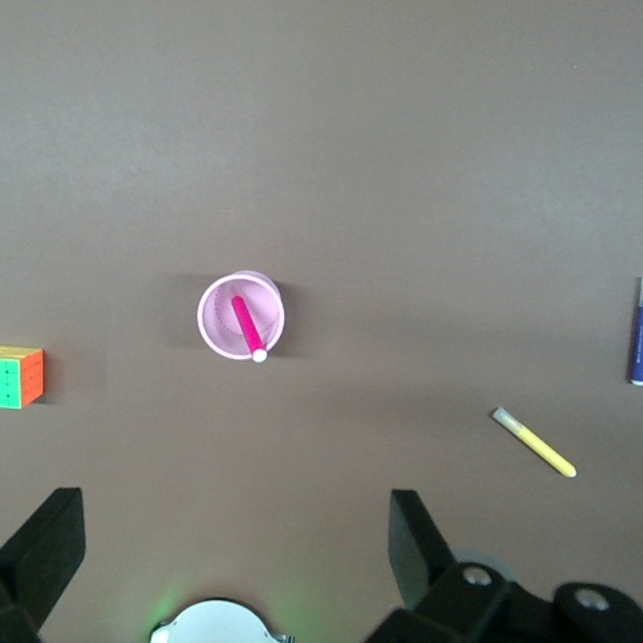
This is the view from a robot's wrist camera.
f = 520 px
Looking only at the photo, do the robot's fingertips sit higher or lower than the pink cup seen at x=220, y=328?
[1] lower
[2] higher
1
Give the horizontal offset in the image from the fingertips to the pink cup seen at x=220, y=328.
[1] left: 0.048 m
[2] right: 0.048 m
1
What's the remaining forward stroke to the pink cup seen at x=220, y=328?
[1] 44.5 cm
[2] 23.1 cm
1
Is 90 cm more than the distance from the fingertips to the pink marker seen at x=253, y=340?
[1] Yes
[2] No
1
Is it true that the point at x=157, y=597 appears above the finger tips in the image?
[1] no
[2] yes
1
